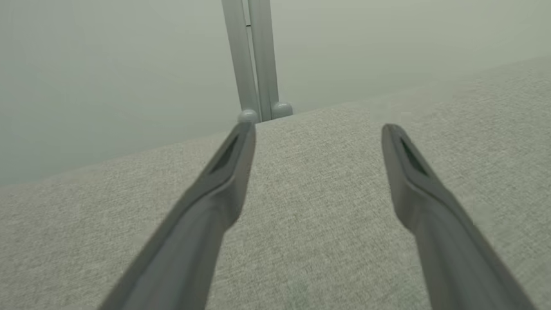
What depth does the camera see the pale wall at (57, 25) at, in cm? -> 44.5 centimeters
Straight-line distance, the pale wall at (57, 25) to the grey metal post at (248, 25), in cm? -> 27.3 centimeters
In the actual world, the spot at pixel (56, 44) is how far from the spot at pixel (373, 161), in cm? -> 48.1 centimeters
In the actual world, the spot at pixel (306, 106) is how far from the spot at pixel (8, 83), in cm? -> 47.7 centimeters
what's the real distance the spot at pixel (179, 262) to the spot at pixel (98, 95)
Answer in cm. -> 53.0 centimeters
Estimate depth: the grey metal post at (248, 25). Answer in cm. -> 51.8 centimeters
What is the depth value of the spot at pixel (373, 161), in cm? -> 22.0 centimeters
